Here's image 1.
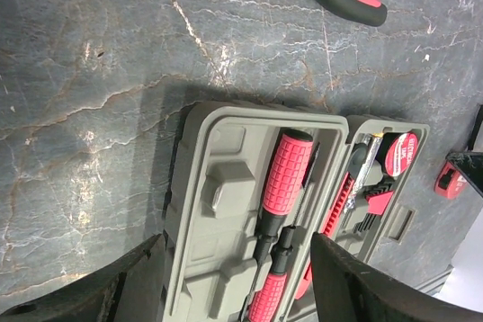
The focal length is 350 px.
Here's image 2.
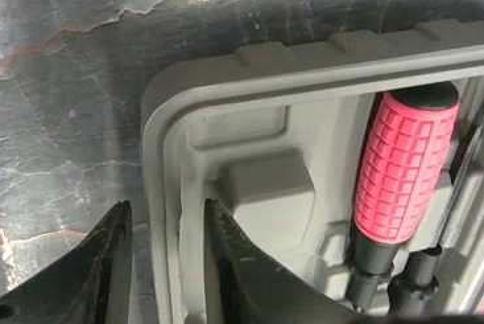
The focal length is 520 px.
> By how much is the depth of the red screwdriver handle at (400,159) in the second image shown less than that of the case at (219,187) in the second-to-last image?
0.050 metres
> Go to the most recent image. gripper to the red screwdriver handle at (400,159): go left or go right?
right
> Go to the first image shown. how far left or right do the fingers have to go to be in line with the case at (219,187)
0.011 metres left
